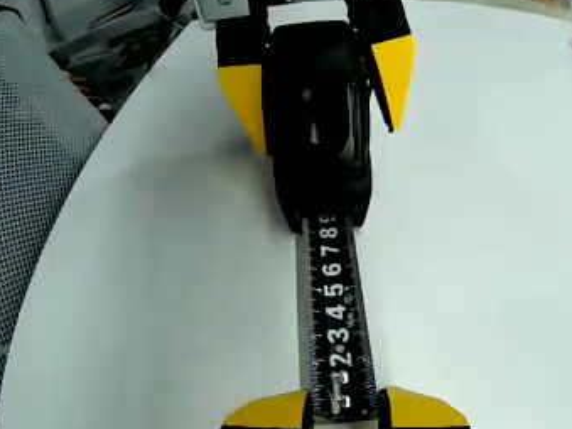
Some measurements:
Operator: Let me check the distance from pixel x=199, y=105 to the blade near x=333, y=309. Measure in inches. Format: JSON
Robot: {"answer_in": 8.8}
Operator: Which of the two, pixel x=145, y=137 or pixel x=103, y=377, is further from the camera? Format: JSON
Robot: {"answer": "pixel x=145, y=137"}
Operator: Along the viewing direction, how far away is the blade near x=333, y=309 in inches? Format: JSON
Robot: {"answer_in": 5.5}
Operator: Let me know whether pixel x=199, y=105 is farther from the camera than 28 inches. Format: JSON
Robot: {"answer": false}
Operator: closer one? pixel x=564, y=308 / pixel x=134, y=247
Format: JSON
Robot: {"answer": "pixel x=564, y=308"}
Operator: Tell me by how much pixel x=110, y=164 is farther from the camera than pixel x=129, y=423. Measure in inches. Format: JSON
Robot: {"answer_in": 5.1}
